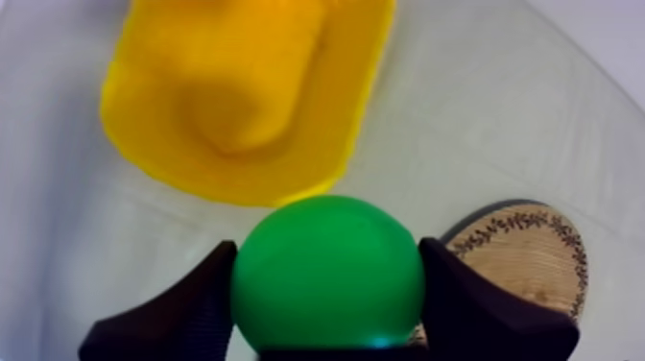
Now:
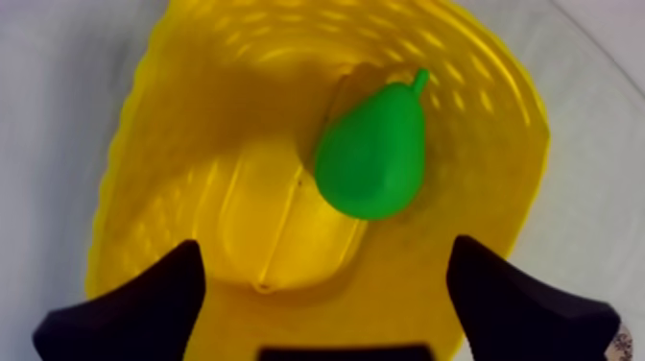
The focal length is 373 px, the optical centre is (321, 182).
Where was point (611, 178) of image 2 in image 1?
[502, 77]
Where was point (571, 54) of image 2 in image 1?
out of view
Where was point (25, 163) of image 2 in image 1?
[52, 81]
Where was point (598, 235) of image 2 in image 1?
[500, 125]
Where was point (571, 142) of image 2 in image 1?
[454, 47]
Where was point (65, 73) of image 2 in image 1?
[90, 18]
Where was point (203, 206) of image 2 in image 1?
[180, 88]
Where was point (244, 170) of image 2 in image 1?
[208, 66]
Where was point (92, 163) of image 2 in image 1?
[104, 74]
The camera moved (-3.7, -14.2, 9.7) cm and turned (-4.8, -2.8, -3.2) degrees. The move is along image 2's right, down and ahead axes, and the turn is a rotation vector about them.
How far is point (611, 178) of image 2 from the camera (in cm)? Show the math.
Match in image 1: (502, 77)
Lens distortion: too large to triangulate
Depth ≈ 28.0 cm
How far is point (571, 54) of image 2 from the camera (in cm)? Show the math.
Match in image 1: out of view, so can't triangulate
Depth ≈ 25.1 cm
